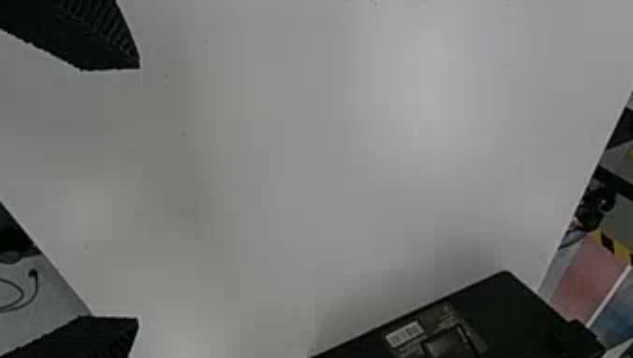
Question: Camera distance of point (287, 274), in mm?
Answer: 402 mm

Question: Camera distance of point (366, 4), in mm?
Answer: 275 mm

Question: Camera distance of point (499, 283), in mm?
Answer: 581 mm

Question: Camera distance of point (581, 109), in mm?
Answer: 451 mm

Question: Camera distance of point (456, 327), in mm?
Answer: 515 mm

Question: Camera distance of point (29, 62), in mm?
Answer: 209 mm

